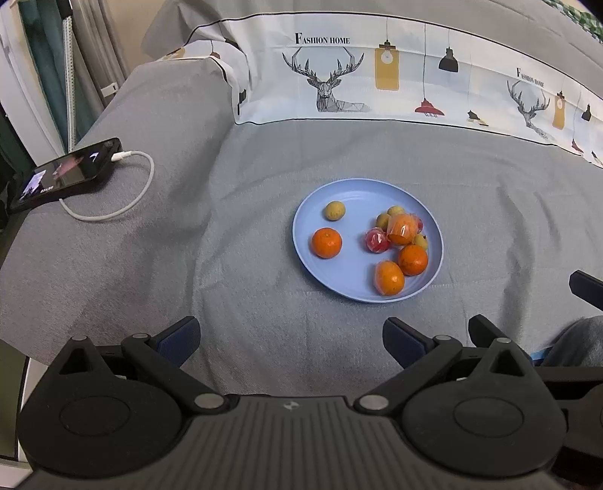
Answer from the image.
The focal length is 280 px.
* **depth reading for pixel 122,116:** 289 mm
* **dist the lone orange at 326,242 to the small yellow-brown fruit at 334,210:** 58 mm
* **the wrapped orange at 401,229 camera distance:** 321 mm
* **range to the small yellow-brown fruit at 334,210:** 368 mm
* **less depth (the plate at 354,196 vs the grey sheet at 245,302):** the grey sheet
* **the phone at 66,172 camera depth:** 219 mm
* **farther from camera (pixel 317,202 vs the wrapped red fruit at 377,240):** pixel 317,202
* **distant one of pixel 204,22, pixel 497,241:** pixel 204,22
